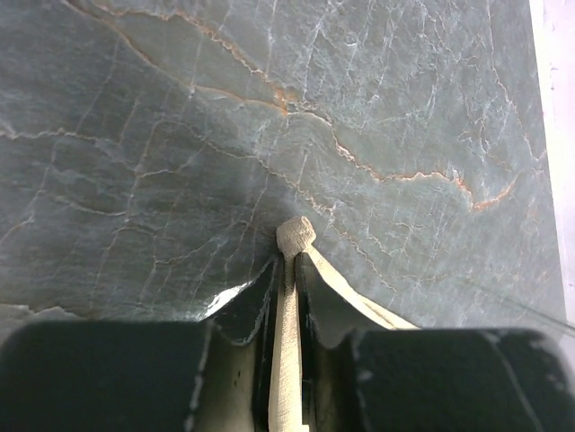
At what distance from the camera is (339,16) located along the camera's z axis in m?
0.135

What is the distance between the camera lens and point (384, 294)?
0.221 meters

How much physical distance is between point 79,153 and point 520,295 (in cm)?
51.0

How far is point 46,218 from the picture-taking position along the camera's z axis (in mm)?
94

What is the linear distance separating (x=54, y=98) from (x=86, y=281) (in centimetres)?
5.2

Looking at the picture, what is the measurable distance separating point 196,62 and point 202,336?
0.309 feet

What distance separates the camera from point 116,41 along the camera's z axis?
92 mm

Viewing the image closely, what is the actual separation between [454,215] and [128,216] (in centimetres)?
21.7

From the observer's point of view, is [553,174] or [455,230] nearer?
[455,230]

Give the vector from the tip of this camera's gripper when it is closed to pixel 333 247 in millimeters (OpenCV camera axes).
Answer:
(22, -3, 25)

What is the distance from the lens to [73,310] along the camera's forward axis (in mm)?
105

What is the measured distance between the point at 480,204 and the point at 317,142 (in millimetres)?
187

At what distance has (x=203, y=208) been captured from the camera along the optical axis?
0.402 feet

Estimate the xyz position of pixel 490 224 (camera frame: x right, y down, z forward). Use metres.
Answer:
(0.169, 0.006, 0.300)

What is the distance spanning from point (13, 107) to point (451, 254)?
10.58 inches

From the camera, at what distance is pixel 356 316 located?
8.2 cm

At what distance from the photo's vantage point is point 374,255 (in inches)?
7.85

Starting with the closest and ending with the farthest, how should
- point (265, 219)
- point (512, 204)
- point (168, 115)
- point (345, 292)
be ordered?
point (168, 115), point (265, 219), point (345, 292), point (512, 204)

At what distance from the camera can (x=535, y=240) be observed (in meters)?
0.409

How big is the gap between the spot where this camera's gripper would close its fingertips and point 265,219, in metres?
0.021

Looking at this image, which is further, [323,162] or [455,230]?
[455,230]

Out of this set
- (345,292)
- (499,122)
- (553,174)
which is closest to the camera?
(345,292)

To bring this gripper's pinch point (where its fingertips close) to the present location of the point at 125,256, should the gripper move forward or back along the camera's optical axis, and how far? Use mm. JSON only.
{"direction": "back", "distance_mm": 39}

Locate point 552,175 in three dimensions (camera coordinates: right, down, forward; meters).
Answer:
(0.278, -0.044, 0.372)

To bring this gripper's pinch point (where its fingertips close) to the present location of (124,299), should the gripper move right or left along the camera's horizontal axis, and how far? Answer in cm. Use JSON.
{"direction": "left", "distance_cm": 5.3}

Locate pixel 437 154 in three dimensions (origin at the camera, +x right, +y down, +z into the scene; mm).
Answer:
(87, -38, 210)

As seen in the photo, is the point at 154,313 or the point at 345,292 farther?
the point at 345,292
